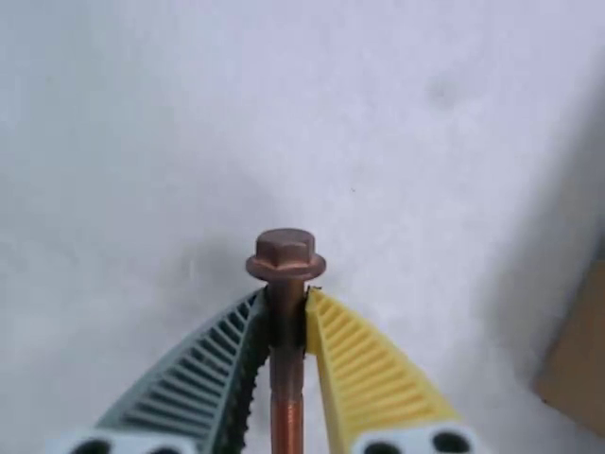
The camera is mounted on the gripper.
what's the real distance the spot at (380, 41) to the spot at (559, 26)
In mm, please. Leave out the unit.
72

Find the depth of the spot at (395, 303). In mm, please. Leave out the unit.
154

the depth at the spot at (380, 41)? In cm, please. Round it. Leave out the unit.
16

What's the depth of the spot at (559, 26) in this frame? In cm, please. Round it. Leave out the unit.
17

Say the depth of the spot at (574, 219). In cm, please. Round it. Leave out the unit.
16

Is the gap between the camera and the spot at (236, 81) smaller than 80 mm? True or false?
False.

